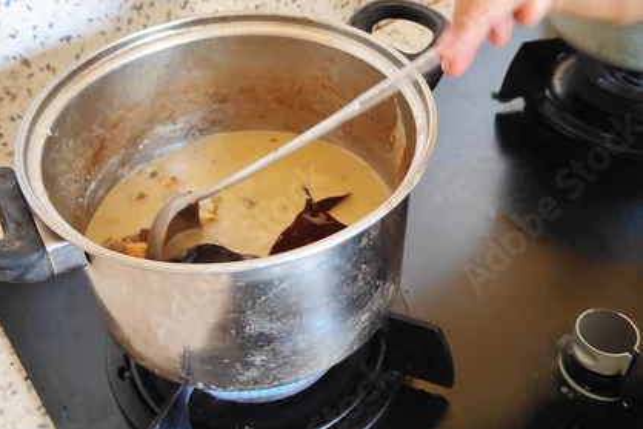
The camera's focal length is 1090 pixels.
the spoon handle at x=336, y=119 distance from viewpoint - 0.630 meters
